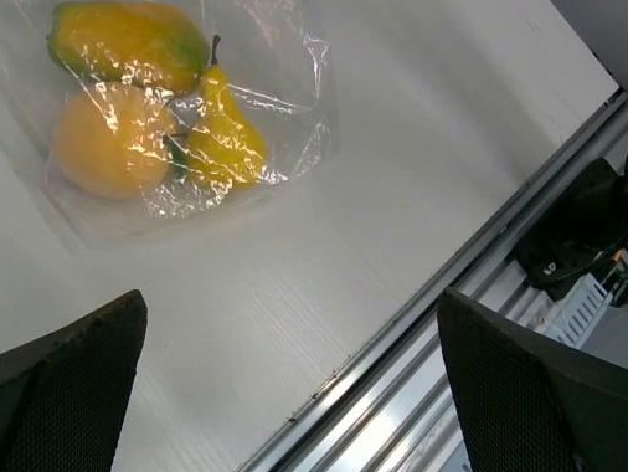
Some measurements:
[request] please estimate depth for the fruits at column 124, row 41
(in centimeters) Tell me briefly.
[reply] The camera sees the fruits at column 124, row 41 at a depth of 33.0 cm.
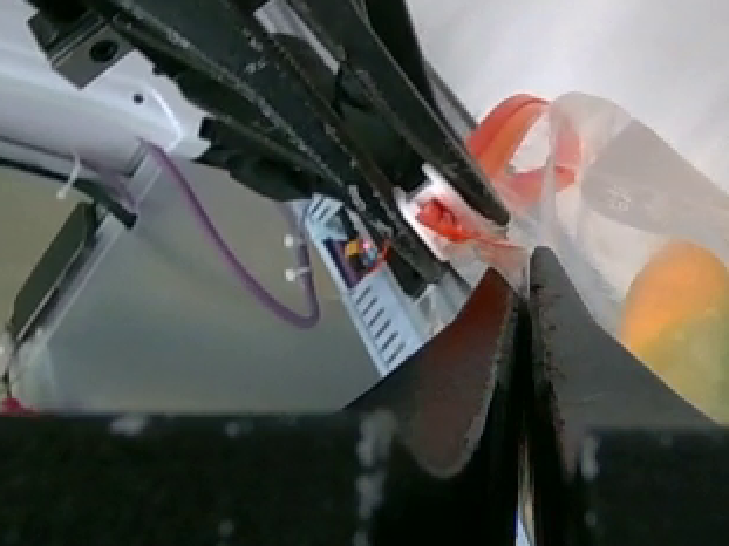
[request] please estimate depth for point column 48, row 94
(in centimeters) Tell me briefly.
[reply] The camera sees point column 48, row 94 at a depth of 52.4 cm.
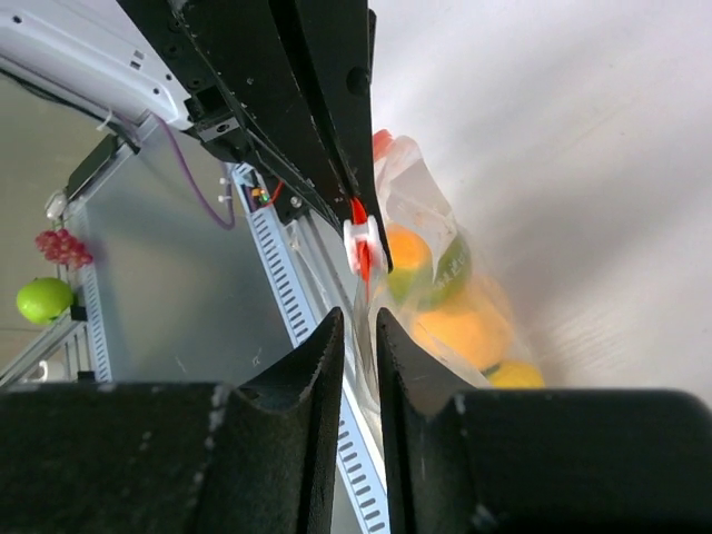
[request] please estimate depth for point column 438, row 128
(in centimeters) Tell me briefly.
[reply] The camera sees point column 438, row 128 at a depth of 46.9 cm.
